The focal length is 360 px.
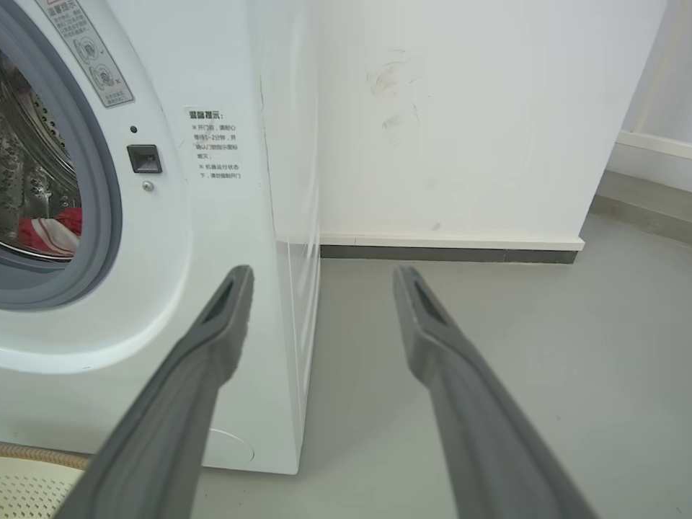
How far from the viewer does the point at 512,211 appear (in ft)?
3.016

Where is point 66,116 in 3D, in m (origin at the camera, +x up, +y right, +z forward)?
(0.106, -0.207, 0.241)

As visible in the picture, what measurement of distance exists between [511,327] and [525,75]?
1.742 ft

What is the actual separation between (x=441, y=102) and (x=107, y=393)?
80.6 cm

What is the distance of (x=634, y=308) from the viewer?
2.757 feet

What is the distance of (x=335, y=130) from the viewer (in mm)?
830

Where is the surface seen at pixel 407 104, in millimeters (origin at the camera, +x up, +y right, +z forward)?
(342, 135, 792)

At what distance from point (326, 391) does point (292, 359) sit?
0.936 feet

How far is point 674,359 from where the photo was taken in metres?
0.715

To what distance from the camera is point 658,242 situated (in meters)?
1.081

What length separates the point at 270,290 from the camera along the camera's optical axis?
31.1 centimetres

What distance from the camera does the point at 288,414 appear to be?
16.51 inches

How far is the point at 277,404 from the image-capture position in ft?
1.335

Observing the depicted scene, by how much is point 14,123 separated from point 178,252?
0.594 m

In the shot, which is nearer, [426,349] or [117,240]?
[426,349]

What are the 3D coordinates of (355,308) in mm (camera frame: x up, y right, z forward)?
(-114, 20, 846)

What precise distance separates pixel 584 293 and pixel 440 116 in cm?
54.7

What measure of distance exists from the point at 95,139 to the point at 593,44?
888 mm

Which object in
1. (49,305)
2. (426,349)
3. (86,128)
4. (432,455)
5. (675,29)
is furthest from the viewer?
(675,29)

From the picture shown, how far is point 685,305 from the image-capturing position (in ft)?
2.784

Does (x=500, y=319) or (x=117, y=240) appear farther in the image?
(x=500, y=319)

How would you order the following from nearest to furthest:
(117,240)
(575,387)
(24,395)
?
(117,240) < (24,395) < (575,387)

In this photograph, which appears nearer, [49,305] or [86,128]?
[86,128]
